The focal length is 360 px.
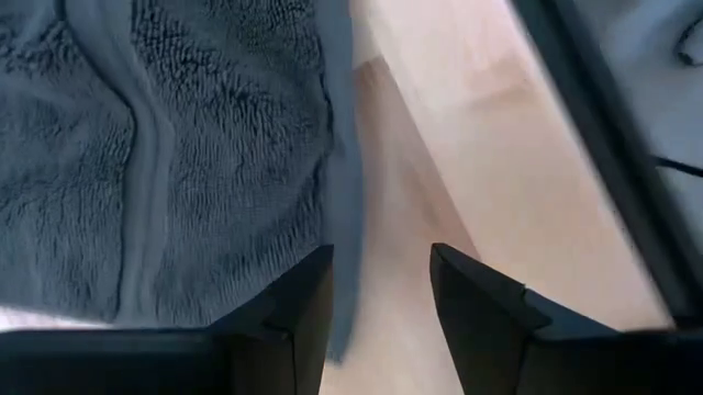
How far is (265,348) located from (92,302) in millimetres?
177

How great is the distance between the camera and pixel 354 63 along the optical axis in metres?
0.155

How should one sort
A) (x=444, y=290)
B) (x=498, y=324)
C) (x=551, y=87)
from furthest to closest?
(x=551, y=87) → (x=444, y=290) → (x=498, y=324)

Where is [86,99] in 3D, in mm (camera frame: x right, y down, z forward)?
(-125, -48, 165)

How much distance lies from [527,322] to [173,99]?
0.161 meters

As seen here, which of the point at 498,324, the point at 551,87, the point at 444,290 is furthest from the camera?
the point at 551,87

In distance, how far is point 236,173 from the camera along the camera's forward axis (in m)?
0.159

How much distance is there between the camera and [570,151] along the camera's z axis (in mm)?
143

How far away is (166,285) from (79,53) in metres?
0.114

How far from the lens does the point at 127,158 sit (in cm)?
16.4

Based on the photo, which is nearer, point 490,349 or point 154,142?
point 490,349

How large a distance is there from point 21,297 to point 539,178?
24.9 centimetres

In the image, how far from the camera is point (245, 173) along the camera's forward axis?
15.9 centimetres

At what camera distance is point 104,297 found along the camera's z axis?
0.171 meters

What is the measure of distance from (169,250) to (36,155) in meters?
0.079

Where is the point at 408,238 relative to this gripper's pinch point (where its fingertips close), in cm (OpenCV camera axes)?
(1.3, -0.3, 4.4)

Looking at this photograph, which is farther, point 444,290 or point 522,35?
point 522,35

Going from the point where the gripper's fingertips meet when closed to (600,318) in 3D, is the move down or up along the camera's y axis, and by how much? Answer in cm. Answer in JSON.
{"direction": "down", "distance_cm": 2.8}

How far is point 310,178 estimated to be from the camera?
6.16 inches

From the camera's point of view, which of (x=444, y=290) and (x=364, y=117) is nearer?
(x=444, y=290)

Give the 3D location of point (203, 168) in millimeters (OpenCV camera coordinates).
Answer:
(-68, -15, 160)

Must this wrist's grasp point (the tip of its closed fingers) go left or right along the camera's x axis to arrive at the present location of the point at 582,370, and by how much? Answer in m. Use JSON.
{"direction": "right", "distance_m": 0.021}

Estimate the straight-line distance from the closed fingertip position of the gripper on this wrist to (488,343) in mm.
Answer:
43

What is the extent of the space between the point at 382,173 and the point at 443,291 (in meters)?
0.071

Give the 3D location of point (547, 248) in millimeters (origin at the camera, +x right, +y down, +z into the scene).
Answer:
(79, 19, 145)

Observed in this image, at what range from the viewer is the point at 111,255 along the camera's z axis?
6.65 inches

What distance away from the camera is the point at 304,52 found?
0.501 feet
